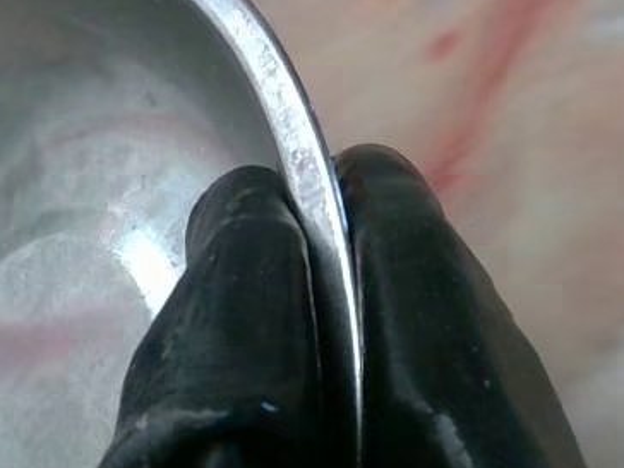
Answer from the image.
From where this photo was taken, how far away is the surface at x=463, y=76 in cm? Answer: 21.9 cm.
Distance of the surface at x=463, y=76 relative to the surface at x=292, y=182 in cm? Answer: 15.6 cm.
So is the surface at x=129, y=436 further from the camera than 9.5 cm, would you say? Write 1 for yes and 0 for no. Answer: 0
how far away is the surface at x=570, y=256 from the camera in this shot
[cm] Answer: 16.6 cm.
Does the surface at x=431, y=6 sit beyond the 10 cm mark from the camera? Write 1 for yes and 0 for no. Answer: 1
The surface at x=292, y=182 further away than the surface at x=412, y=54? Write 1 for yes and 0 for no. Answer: 0
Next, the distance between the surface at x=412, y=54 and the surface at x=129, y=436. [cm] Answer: 20.1 cm.
